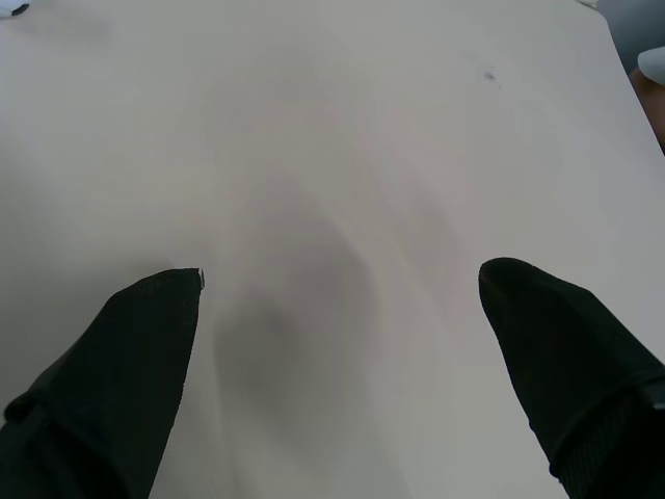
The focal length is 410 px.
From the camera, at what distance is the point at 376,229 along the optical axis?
155mm

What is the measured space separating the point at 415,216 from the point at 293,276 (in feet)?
0.202

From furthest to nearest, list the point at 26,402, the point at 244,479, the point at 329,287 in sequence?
1. the point at 329,287
2. the point at 244,479
3. the point at 26,402

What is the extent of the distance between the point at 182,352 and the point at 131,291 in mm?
17

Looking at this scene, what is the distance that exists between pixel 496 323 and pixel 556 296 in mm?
22

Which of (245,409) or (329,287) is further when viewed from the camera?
(329,287)

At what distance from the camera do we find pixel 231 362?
108 mm

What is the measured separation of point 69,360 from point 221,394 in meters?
0.048

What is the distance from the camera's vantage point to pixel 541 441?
0.238 feet

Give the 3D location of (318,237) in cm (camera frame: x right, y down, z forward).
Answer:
(-0.3, -0.4, 14.4)

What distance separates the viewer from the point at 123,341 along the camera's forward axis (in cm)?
6.6

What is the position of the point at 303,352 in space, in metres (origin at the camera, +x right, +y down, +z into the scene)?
(-0.007, 0.030, 0.120)

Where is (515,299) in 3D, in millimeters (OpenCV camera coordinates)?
(39, 10, 83)

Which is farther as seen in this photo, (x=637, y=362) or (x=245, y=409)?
(x=245, y=409)

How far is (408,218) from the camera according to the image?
164 millimetres

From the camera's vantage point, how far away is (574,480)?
0.216 ft

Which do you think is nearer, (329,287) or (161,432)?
(161,432)

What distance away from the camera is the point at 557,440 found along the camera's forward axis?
69mm

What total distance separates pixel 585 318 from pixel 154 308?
7.5cm

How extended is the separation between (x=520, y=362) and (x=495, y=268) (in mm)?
22

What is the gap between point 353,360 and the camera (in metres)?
0.125

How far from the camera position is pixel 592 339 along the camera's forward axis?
63 millimetres

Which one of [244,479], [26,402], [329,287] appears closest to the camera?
[26,402]
